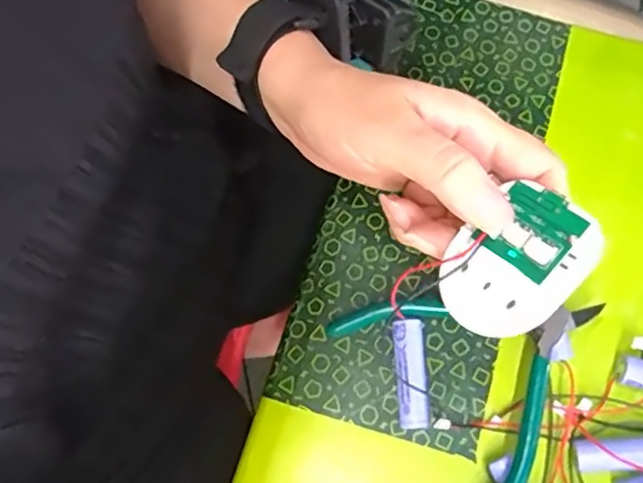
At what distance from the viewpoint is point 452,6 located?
360mm

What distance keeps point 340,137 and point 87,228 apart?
0.10 metres

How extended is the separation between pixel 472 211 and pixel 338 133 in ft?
0.20

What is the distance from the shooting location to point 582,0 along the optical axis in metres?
0.35

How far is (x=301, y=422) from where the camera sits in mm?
302

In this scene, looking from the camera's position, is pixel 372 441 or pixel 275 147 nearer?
pixel 372 441

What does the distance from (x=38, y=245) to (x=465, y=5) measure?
0.865ft

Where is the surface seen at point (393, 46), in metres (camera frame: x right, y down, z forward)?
(0.036, -0.097, 0.308)

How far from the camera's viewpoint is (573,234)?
0.21 m

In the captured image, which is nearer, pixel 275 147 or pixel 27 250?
pixel 27 250

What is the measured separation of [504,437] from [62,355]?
202mm

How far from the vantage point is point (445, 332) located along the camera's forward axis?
1.026ft

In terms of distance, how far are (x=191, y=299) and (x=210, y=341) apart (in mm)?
94

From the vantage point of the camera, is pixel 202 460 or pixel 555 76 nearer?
pixel 555 76

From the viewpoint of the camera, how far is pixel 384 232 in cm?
32.5

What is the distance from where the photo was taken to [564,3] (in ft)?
1.17

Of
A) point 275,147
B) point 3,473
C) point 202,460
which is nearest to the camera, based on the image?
point 3,473

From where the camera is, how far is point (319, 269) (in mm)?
324

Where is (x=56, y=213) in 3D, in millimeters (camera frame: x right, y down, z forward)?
(-93, -10, 230)

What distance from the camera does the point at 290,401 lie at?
0.31 metres

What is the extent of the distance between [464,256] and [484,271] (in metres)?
0.01

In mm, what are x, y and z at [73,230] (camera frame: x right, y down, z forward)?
(-91, -4, 240)

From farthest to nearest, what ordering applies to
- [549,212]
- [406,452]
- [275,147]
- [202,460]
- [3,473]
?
[202,460] > [275,147] > [3,473] > [406,452] > [549,212]
